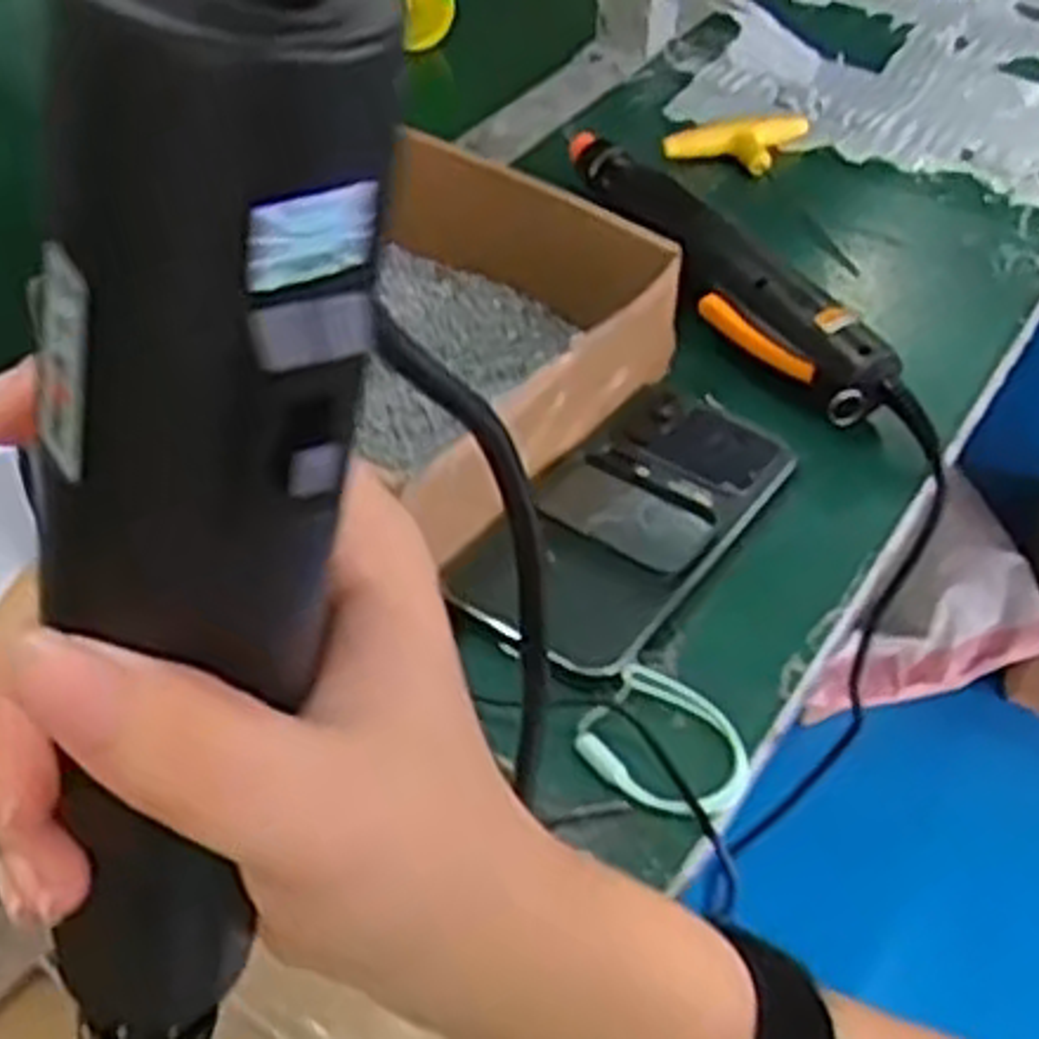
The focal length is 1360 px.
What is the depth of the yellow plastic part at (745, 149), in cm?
79.3
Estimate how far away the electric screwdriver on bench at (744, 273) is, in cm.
67.2
